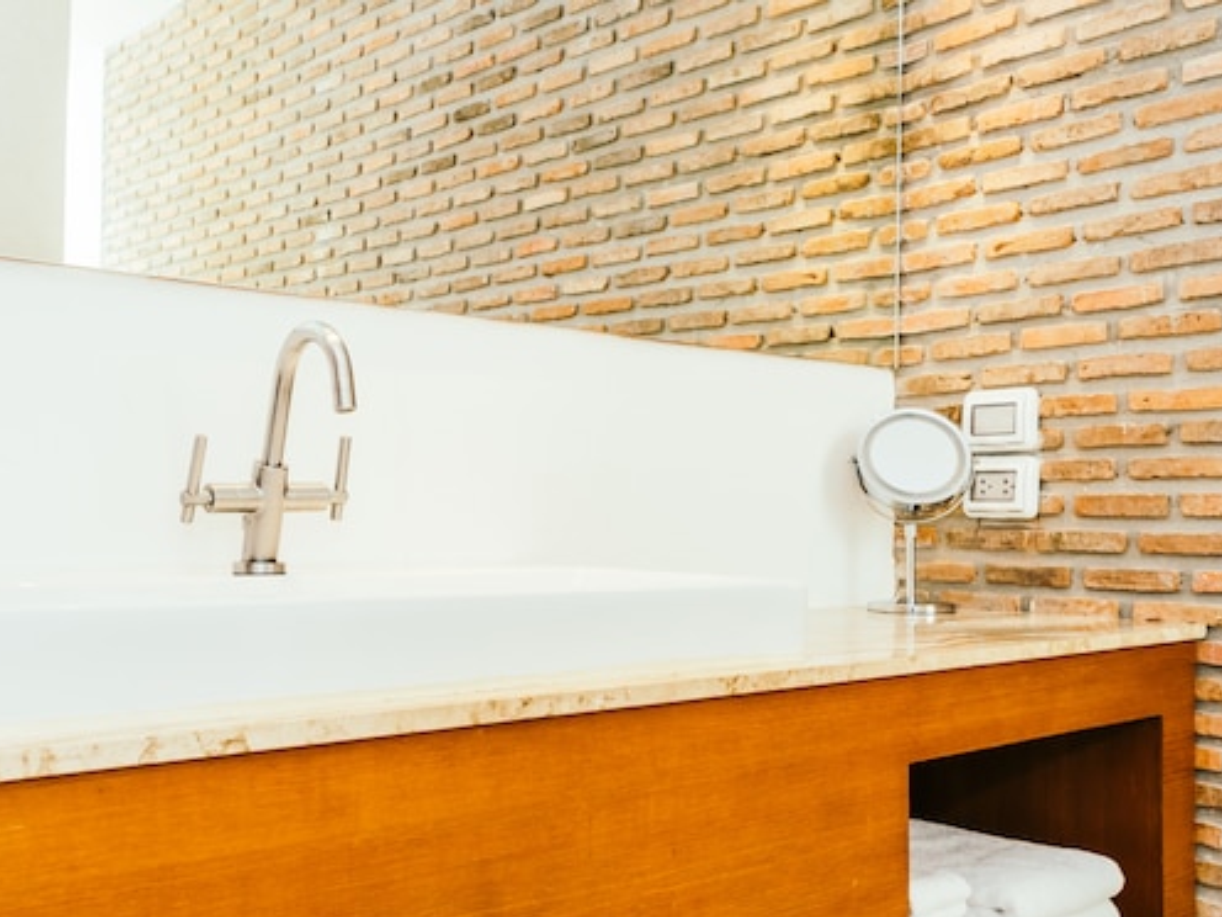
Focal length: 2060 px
Operator: Quick sanity check: the folded white towel @ column 1013, row 876 more than 5 meters out from the camera?
Robot: no
Operator: Camera-to-chrome faucet @ column 272, row 462 range? Use a full sentence.
Robot: In this image, the depth of the chrome faucet @ column 272, row 462 is roughly 2.37 meters.
Operator: Please report the distance between the lens and the stack of towels @ column 1001, row 905. Use a full sentence.
Robot: The stack of towels @ column 1001, row 905 has a depth from the camera of 2.63 meters.
